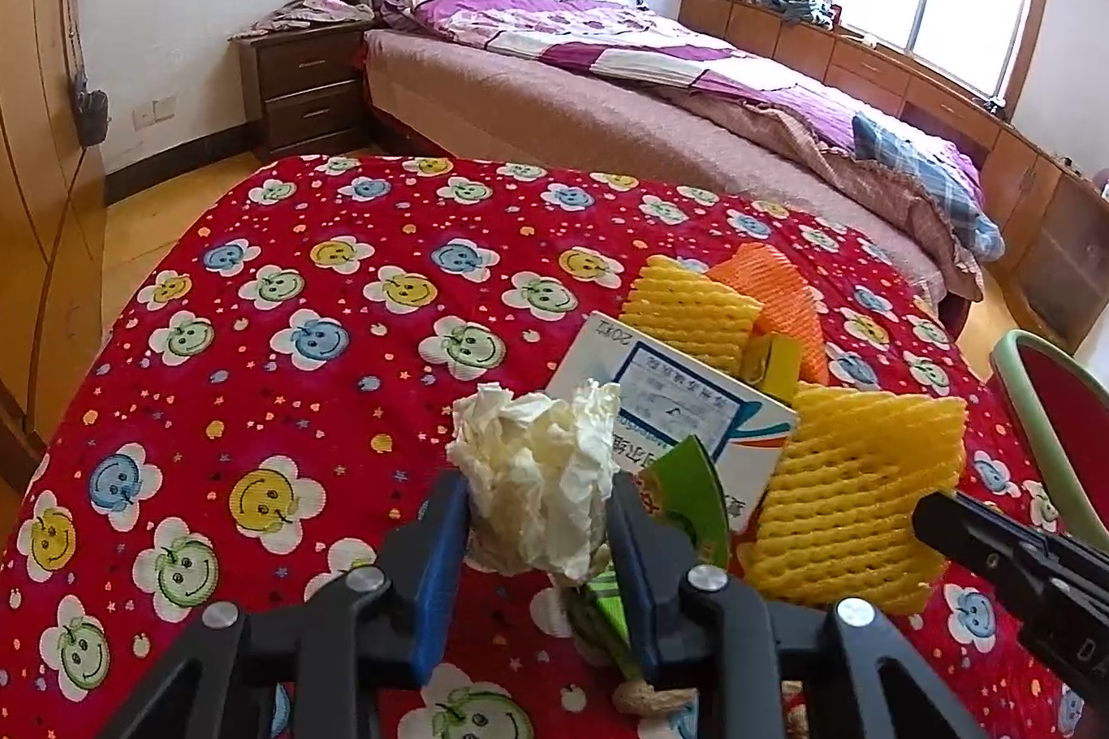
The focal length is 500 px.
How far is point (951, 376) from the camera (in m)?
0.259
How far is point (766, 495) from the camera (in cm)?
16.2
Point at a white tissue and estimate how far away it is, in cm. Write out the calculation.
Location: (532, 456)
Opposite edges: (462, 472), (611, 484)
Size in pixels = √((611 - 462)² + (484 - 472)²) = 149 px
Real size ≈ 3.2 cm
Distance = focal length · real size / size in pixels = 500 · 3.2 / 149 = 10.7 cm
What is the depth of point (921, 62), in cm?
209.0
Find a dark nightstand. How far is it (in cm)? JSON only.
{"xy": [303, 93], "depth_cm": 142.2}
